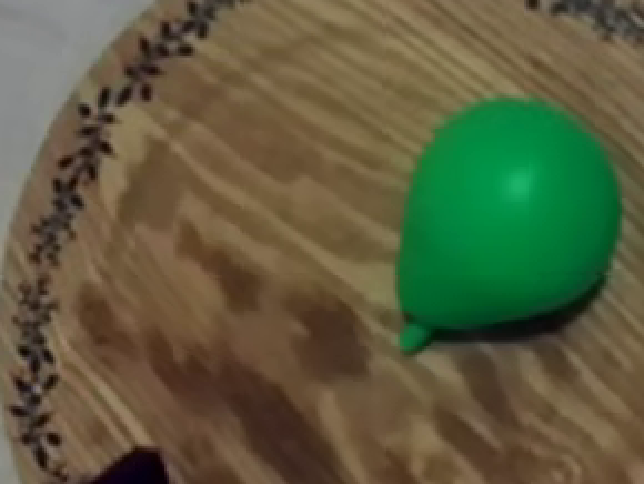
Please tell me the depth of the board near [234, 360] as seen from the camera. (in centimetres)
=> Depth: 33.1 cm.
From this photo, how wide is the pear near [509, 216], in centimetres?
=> Best guess: 7.0 cm.
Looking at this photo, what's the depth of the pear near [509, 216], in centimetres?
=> I'd say 25.6 cm.
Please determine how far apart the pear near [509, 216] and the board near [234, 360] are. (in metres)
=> It's about 0.134 m.
